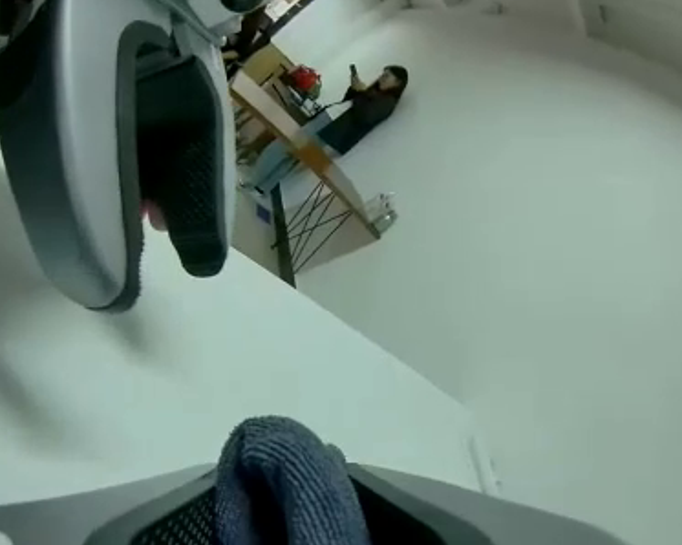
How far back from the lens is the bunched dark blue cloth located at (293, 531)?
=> The bunched dark blue cloth located at (293, 531) has a depth from the camera of 2.0in.
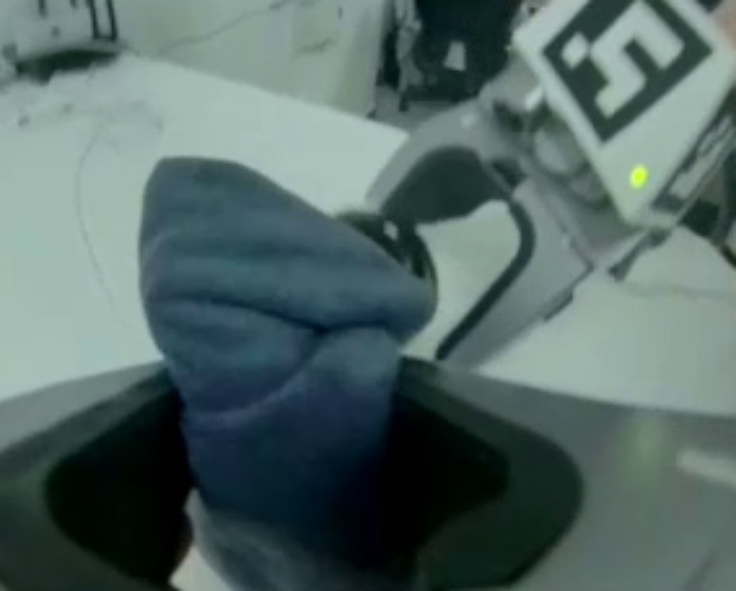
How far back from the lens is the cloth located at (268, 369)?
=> The cloth located at (268, 369) has a depth from the camera of 3.6in.
